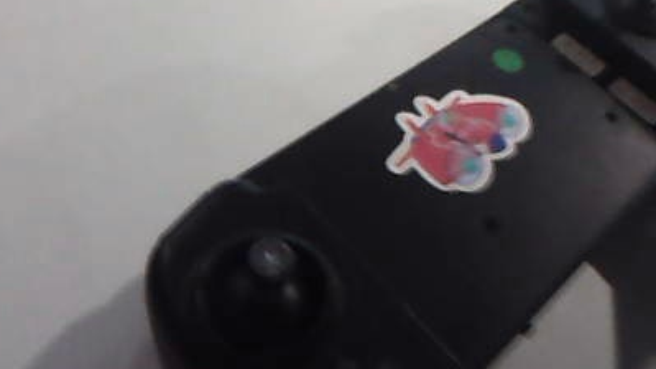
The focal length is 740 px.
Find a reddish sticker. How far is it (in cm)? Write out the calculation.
Position in the image: (462, 132)
Opposite edges: (400, 127), (514, 152)
Size in pixels = √((514 − 400)² + (152 − 127)²) = 117 px
True size ≈ 3.6 cm
Distance from the camera = focal length × true size / size in pixels = 740 × 3.6 / 117 = 22.8 cm
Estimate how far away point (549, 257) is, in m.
0.209
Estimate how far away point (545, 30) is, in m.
0.267
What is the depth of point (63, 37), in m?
0.237
